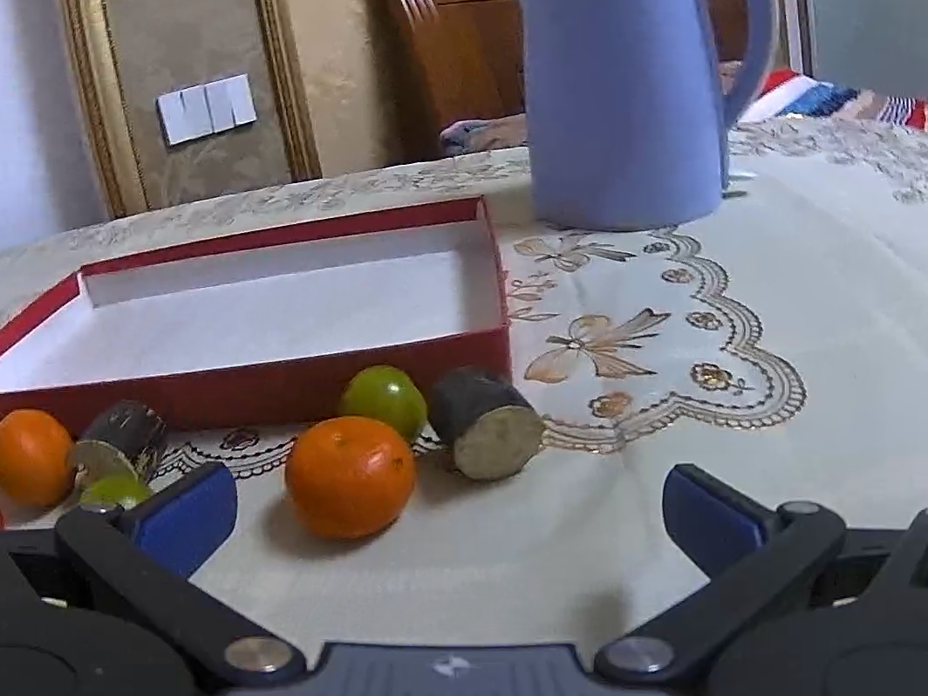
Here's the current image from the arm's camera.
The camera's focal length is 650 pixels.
In this picture, how far from the camera is the red box in centimeters?

38.0 centimetres

Tell me if the small orange at (348, 474) would slide into a 9.7 centimetres opening without touching the sides.

Yes

The green tomato at (387, 396) to the blue kettle at (630, 117), how far in centimeters?

28.0 centimetres

Compute the norm of the vector from the small orange at (348, 474) to the red box at (242, 329). I need it in centimeters.

20.5 centimetres

When you look at this photo, can you tell me which of the two, the small orange at (348, 474) or the blue kettle, is positioned farther away from the camera that took it?

The blue kettle

